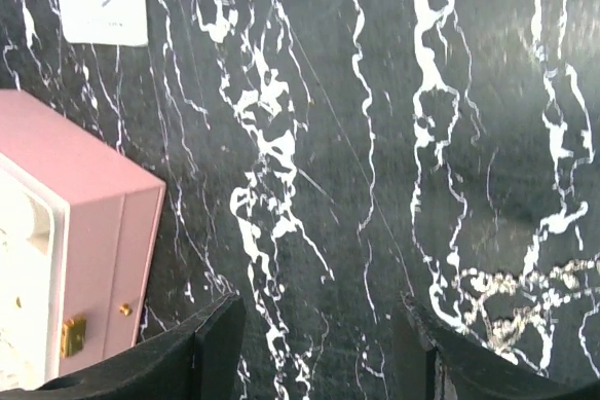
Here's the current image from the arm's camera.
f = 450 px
(1) What is the projected distance from the fingertips to the box at pixel (36, 208) along the approach direction, in cm?
Solution: About 11.7 centimetres.
(2) Would you say the box at pixel (36, 208) is left or right of the gripper?
Solution: Left.
